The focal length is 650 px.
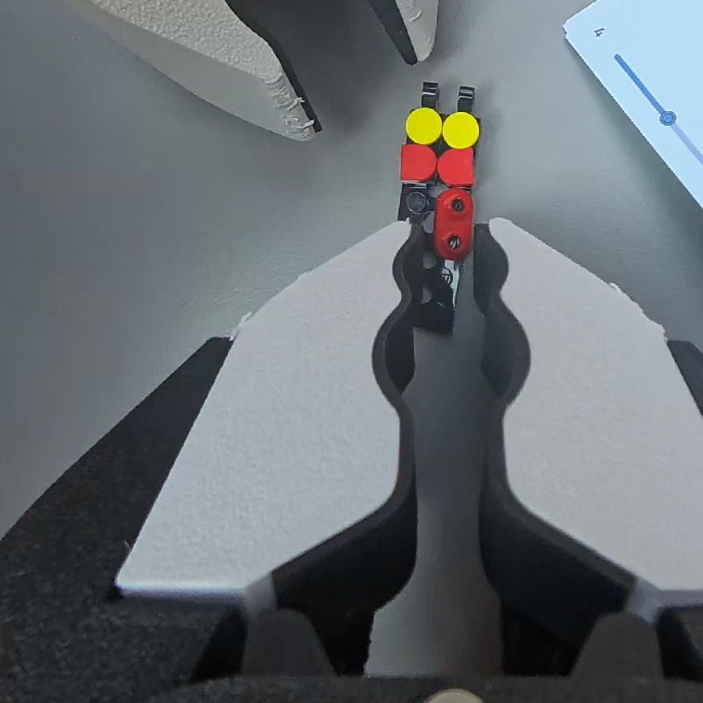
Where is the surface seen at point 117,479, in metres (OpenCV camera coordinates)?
(-0.025, 0.013, 0.080)

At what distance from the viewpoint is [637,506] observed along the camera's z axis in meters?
0.07

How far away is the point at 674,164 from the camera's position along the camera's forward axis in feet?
0.40

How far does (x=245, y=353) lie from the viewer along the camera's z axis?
9.5 centimetres

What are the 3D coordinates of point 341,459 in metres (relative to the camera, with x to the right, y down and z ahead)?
(0.000, 0.012, 0.079)

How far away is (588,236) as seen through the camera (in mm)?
140

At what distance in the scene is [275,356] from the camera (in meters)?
0.09

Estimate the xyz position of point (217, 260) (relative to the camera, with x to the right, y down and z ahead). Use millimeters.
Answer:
(-30, -23, 161)

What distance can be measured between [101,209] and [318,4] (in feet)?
0.23

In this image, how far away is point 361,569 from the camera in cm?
7.3

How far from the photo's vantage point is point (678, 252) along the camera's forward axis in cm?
13.5

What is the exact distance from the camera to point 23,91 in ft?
0.55

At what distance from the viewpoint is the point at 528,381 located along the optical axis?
85mm
